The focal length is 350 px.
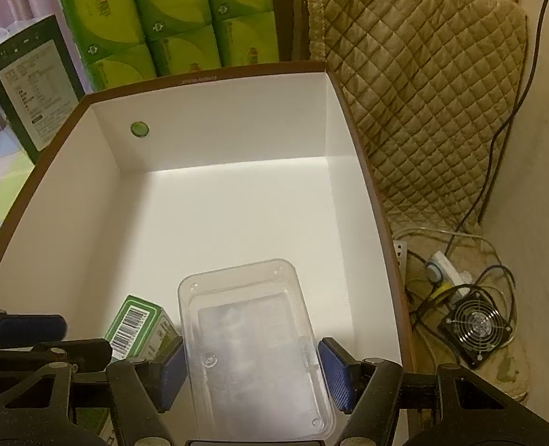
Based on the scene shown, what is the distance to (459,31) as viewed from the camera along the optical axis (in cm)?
45.5

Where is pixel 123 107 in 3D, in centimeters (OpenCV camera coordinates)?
(-15.2, -12.2, 32.6)

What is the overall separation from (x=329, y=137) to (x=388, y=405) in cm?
30.2

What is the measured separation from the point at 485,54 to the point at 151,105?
1.742 ft

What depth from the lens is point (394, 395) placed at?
0.238 feet

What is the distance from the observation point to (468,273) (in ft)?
2.017

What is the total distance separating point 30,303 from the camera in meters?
0.210

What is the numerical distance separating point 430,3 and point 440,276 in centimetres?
47.4

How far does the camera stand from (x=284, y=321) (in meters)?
0.136

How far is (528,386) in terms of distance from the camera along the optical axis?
0.480 metres

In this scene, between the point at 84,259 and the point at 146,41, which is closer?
the point at 84,259

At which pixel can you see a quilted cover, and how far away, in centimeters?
[420, 77], 51.3 centimeters

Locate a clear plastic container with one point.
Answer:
[256, 349]

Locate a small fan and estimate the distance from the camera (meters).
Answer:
[476,326], 0.533 meters

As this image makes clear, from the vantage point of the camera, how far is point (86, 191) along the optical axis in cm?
31.0

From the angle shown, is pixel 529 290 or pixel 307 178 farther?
pixel 529 290

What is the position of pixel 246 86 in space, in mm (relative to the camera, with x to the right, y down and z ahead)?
(-25, -131, 320)

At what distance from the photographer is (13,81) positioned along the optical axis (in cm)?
35.8

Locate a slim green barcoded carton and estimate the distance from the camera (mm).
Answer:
(136,326), 206 mm

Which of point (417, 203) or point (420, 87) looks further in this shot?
point (417, 203)

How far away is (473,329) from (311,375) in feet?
1.785
